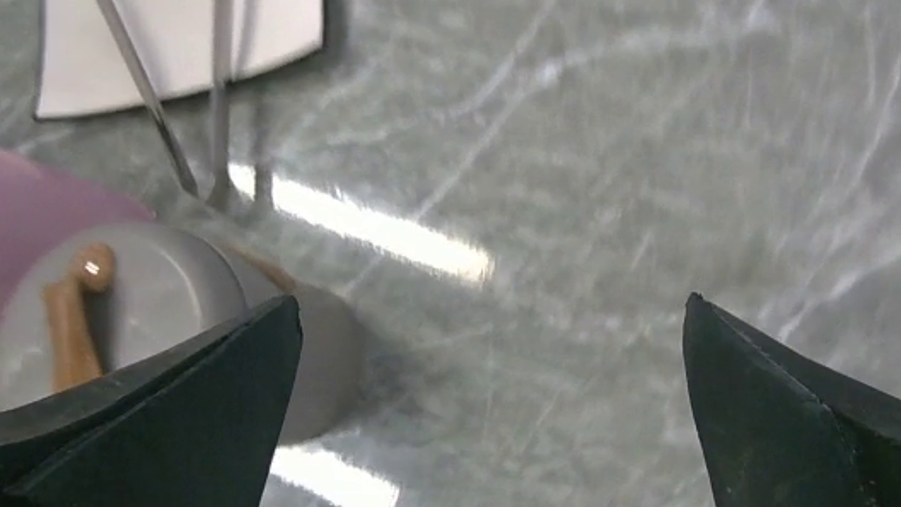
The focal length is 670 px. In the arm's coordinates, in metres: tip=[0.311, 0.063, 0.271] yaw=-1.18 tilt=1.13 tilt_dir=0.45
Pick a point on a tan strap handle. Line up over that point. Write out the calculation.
Tan strap handle: at (91, 272)
Going straight down, the gripper lands at: (563, 370)
Error right in the image ≈ -0.177 m
Error up in the image ≈ 0.031 m
Image right, in the arm's axes = (cos(yaw), sin(yaw)) = (cos(-1.18), sin(-1.18)) = (0.381, -0.925)
Image up, in the arm's axes = (-sin(yaw), cos(yaw)) = (0.925, 0.381)
Move = error right · image right + error up · image up = -0.177 · (0.381, -0.925) + 0.031 · (0.925, 0.381) = (-0.039, 0.176) m
Target = tip + move = (0.311, 0.063) + (-0.039, 0.176) = (0.272, 0.239) m
Distance to move = √((-0.039)² + 0.176²) = 0.180 m
Already lined up (within 0.02 m)? 0.180 ≥ 0.02, so no
